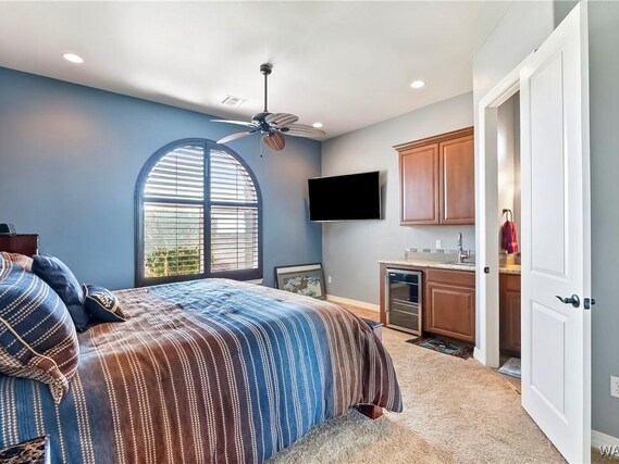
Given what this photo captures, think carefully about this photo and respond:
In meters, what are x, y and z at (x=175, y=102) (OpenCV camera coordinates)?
(-1.75, -1.69, 4.14)

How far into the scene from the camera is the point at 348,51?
2.96 meters

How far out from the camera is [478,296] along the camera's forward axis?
3.09 metres

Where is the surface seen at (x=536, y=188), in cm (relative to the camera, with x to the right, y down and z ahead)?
(146, -28, 201)

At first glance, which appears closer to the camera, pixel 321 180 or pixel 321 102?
pixel 321 102

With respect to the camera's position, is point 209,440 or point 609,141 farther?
point 609,141

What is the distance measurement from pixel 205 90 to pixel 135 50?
93 cm

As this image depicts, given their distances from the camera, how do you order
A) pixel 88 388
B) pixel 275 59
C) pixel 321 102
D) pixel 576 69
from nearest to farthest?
pixel 88 388, pixel 576 69, pixel 275 59, pixel 321 102

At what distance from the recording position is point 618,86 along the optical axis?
1.78 meters

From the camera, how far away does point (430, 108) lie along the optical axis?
4286 mm

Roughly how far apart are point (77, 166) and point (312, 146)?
11.9 feet

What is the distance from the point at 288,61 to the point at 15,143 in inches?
116

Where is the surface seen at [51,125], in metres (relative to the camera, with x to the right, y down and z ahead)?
(-2.80, -1.16, 3.46)

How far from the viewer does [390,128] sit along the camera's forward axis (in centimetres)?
482

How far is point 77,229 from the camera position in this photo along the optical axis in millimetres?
3609

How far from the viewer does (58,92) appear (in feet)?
11.5

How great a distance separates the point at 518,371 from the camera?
2.82 meters

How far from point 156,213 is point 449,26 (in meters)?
3.83

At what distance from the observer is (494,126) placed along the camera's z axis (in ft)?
9.64

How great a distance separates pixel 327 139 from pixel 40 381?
5.40 metres

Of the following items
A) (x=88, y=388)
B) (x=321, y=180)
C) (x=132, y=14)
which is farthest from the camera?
(x=321, y=180)

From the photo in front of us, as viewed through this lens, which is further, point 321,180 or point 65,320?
point 321,180

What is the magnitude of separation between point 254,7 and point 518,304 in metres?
3.46
